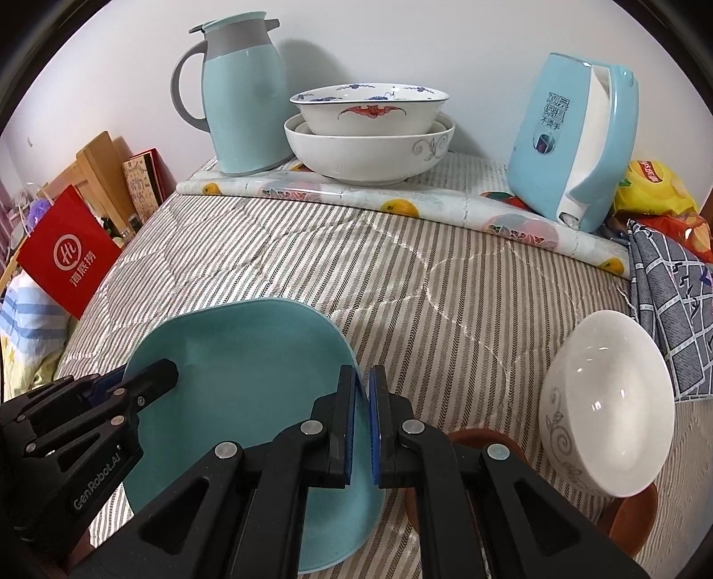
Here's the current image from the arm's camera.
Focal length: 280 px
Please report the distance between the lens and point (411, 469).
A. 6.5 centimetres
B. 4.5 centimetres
A
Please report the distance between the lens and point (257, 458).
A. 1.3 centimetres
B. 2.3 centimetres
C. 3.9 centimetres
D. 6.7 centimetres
D
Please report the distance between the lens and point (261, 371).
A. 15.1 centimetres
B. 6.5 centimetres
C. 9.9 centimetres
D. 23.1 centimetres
A
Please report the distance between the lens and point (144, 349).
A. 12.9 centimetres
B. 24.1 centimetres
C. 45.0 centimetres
A
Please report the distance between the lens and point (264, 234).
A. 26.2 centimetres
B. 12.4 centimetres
A
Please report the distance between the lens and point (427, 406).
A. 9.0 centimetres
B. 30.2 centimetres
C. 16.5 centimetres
C
